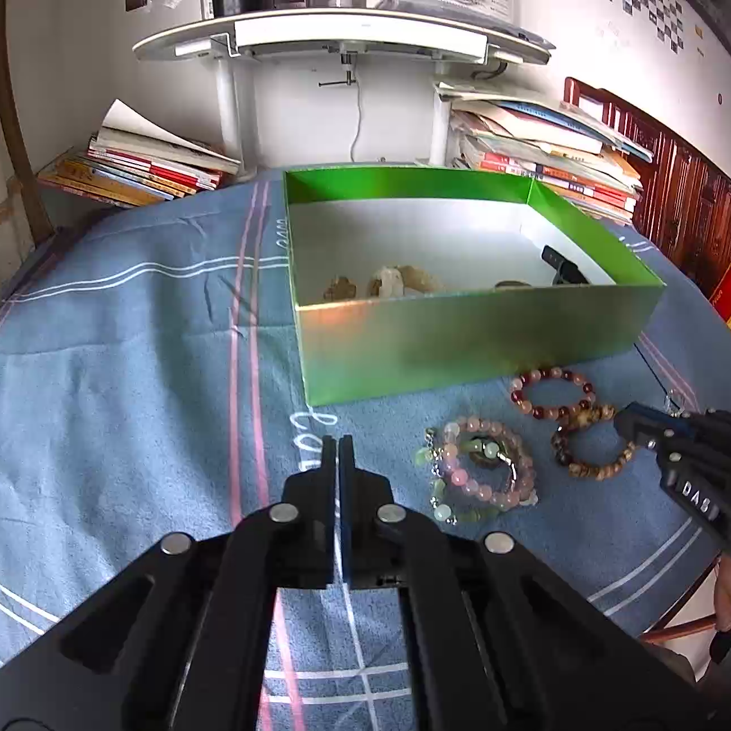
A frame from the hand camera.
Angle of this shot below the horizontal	49 deg
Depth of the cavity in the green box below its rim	7 cm
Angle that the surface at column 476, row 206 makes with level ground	84 deg
